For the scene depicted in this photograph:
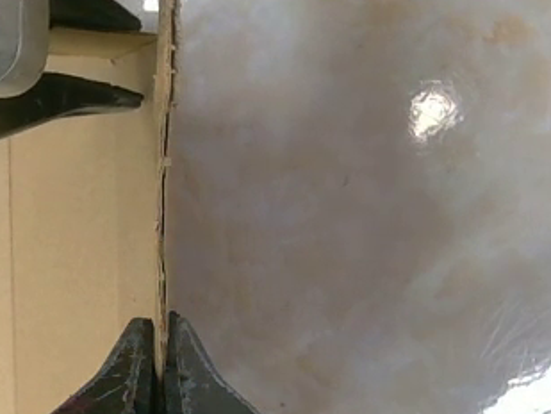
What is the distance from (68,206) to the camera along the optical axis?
0.332 meters

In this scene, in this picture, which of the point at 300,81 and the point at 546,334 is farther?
the point at 300,81

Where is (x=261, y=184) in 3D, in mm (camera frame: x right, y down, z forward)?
(-7, -10, 316)

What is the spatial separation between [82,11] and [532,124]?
177 millimetres

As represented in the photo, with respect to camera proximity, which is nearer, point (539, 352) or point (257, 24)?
point (539, 352)

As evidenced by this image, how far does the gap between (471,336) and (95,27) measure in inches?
7.50

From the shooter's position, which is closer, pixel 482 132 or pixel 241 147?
pixel 482 132

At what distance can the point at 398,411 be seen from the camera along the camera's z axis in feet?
0.995

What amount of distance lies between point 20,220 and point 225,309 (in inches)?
4.50

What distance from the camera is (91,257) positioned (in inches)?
12.98

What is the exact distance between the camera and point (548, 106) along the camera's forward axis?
28.5 cm

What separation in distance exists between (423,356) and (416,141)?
8.9 centimetres

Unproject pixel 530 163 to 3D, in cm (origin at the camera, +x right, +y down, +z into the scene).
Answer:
(9.8, -1.7, 28.7)

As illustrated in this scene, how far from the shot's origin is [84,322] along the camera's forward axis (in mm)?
332

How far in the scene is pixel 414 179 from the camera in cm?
29.9

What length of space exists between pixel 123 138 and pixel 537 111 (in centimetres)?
17.5

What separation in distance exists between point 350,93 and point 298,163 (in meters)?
0.036

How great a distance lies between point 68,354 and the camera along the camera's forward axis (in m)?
0.335

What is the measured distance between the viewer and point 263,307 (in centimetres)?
31.7

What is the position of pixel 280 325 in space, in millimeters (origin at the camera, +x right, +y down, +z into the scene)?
(2, 53, 315)

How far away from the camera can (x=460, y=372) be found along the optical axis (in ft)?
0.973
